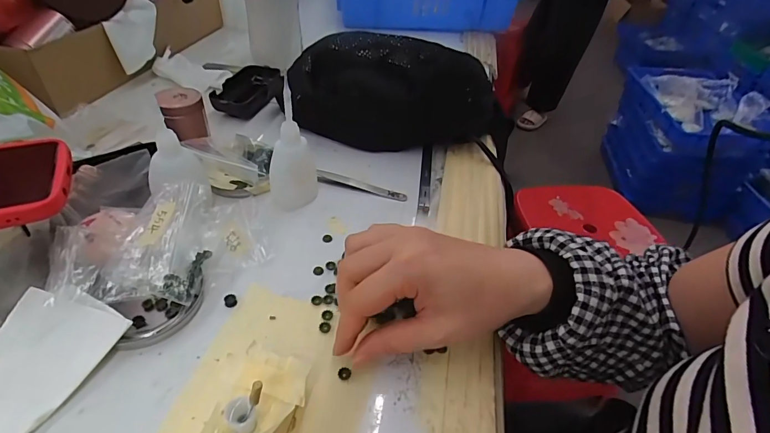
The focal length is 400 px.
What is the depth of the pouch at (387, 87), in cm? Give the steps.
Endpoints: (292, 111), (513, 122)
Actual size: about 25.8 cm
Size in pixels = sqrt((513 - 292)^2 + (122 - 111)^2) = 221 px
Distance from the camera = focal length * actual size / size in pixels = 400 * 25.8 / 221 = 46.7 cm
